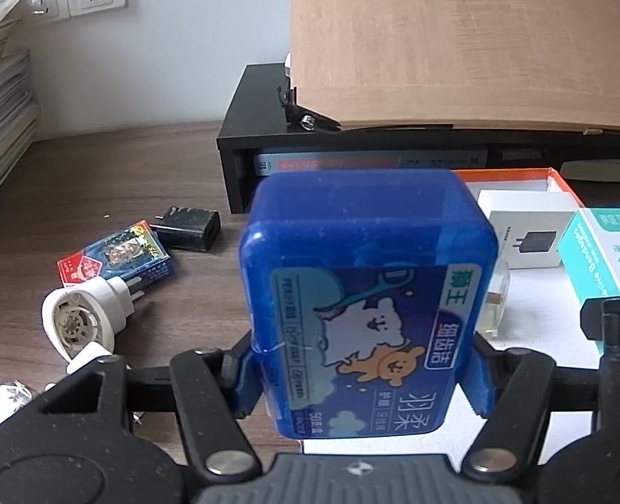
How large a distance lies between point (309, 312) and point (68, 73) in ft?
1.957

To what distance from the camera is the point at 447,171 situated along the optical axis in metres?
0.108

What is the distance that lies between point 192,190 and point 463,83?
27.7 cm

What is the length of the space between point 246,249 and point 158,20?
0.512m

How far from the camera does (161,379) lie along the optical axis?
0.097m

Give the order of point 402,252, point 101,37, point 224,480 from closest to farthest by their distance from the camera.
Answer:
point 224,480, point 402,252, point 101,37

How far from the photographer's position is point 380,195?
9.9 centimetres

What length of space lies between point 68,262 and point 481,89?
1.226 ft

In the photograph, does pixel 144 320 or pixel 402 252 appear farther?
pixel 144 320

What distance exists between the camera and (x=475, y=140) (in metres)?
0.349

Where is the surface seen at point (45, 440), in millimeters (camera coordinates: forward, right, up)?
(62, -47, -33)

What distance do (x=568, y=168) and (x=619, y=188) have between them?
0.246 feet

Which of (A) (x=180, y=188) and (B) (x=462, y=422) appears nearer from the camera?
(B) (x=462, y=422)

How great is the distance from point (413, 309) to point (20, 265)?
39.9cm

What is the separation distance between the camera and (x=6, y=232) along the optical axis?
1.310 feet

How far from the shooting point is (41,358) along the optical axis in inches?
11.13

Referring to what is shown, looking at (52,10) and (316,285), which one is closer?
(316,285)

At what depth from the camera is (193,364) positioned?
10.1 cm

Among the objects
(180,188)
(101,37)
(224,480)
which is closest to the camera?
(224,480)

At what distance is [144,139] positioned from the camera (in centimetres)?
53.1

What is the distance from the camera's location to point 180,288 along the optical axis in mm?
333

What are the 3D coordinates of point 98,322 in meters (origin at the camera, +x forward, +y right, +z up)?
(0.269, -0.141, -0.047)

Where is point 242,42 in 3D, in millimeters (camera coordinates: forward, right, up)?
(503, -88, 254)
